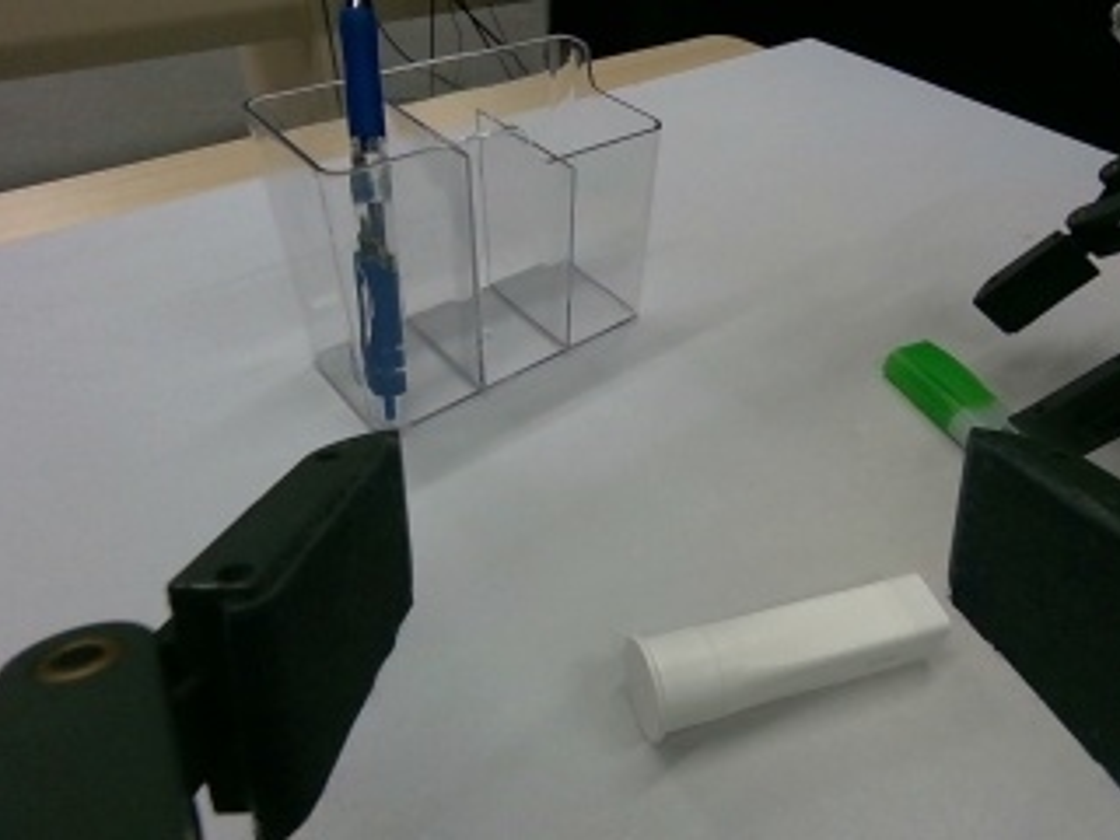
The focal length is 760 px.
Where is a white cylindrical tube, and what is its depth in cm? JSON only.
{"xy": [708, 670], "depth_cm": 19.2}
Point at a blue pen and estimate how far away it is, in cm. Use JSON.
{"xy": [379, 278], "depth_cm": 23.0}
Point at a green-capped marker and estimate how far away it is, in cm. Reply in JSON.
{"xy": [929, 376], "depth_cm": 29.9}
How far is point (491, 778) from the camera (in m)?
0.191
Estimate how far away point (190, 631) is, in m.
0.063
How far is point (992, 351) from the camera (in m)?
0.338
